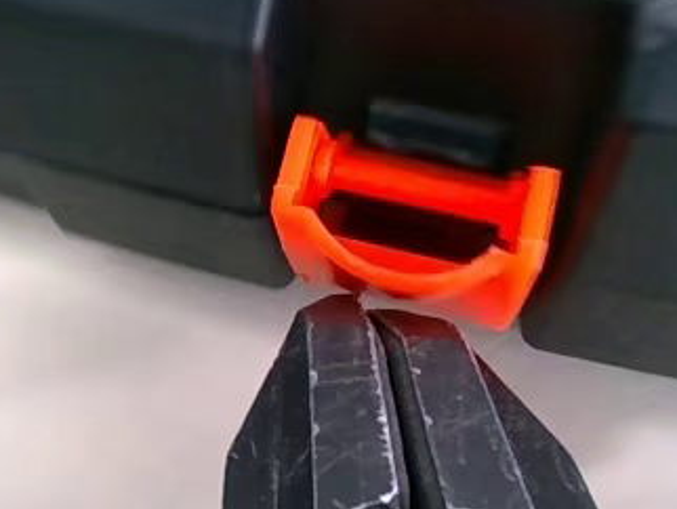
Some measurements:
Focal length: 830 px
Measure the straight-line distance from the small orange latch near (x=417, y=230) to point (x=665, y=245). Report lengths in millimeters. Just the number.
26

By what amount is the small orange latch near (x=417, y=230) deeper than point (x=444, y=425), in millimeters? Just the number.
21

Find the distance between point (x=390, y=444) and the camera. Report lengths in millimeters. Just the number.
67

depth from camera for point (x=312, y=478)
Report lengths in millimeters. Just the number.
64

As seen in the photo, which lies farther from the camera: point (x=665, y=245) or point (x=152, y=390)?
point (x=152, y=390)

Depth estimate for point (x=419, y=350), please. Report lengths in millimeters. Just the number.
80

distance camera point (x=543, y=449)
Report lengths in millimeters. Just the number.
69

